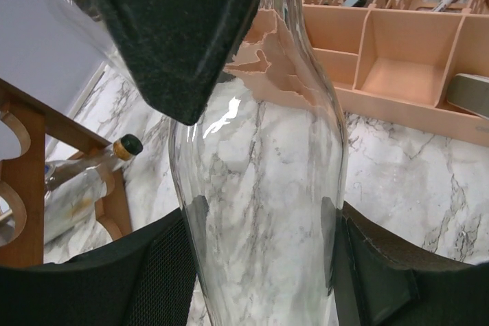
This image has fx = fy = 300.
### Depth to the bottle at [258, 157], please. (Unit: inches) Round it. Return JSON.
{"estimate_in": 3}

